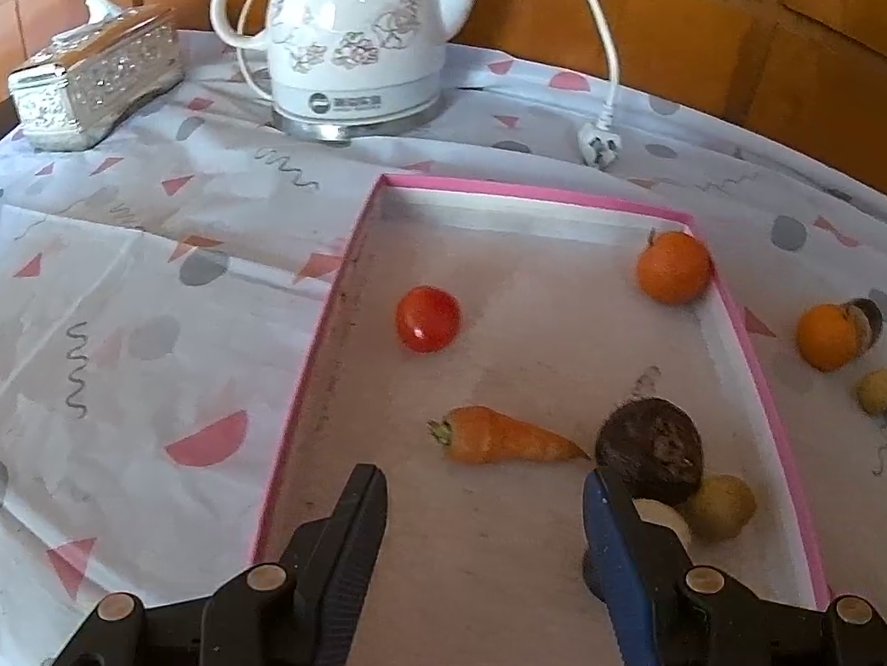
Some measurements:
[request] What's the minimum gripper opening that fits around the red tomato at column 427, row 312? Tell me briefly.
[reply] Somewhere near 2.8 cm.
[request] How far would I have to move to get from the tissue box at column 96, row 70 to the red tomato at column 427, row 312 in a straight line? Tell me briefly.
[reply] I'd say 42.6 cm.
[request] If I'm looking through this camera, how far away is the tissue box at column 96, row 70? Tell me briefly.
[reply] I'd estimate 33.8 cm.
